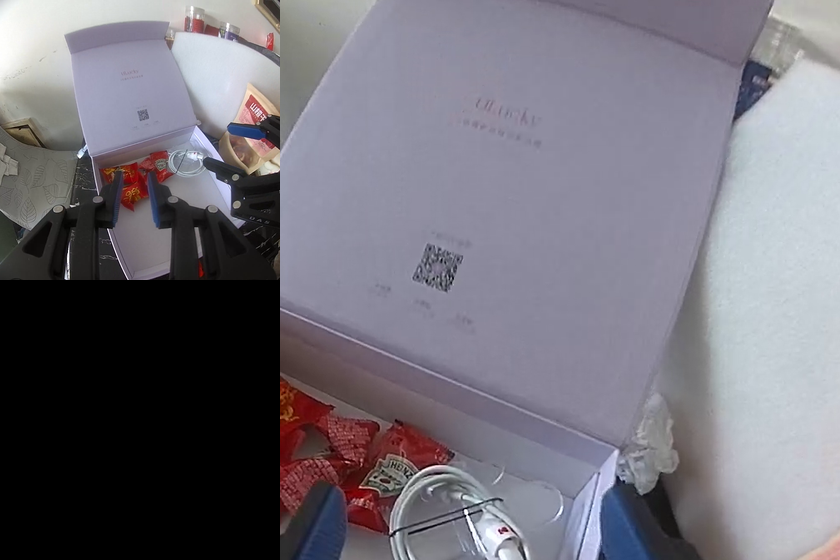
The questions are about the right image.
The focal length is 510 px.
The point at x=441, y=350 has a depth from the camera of 22.4 cm.
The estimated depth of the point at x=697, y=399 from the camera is 24.3 cm.
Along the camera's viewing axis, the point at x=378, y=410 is 25.0 cm out.
